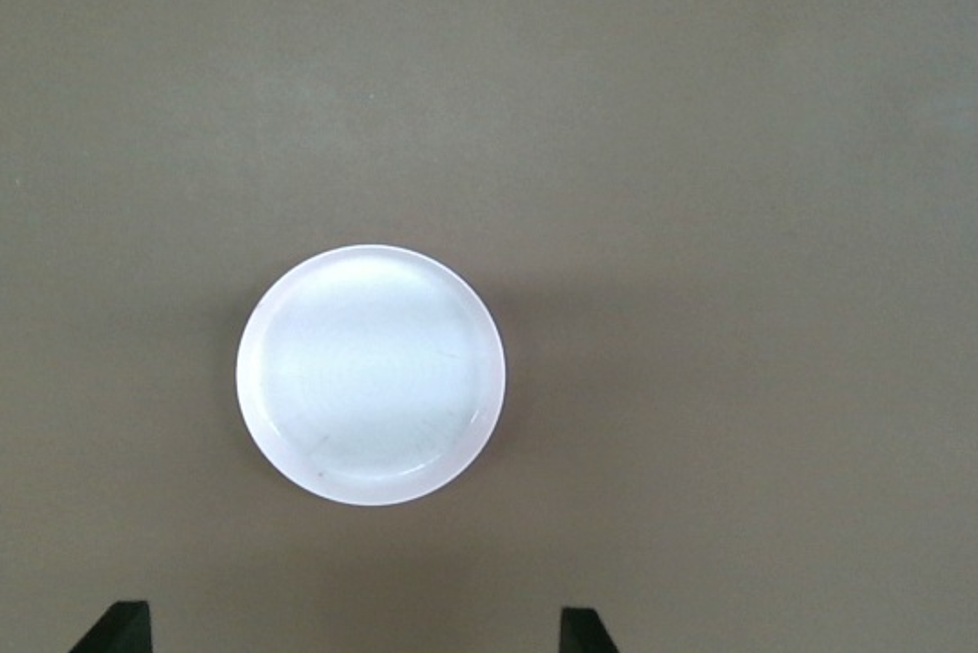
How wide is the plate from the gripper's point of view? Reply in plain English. The estimated width of the plate is 185 mm.
